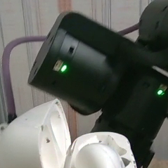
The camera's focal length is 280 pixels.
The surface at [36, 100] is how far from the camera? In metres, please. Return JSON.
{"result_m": 0.839}
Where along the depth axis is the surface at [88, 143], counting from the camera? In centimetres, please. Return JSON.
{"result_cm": 8.6}
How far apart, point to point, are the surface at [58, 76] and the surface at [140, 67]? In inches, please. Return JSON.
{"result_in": 2.8}
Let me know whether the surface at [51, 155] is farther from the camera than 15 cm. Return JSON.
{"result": false}
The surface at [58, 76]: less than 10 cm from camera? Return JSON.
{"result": false}
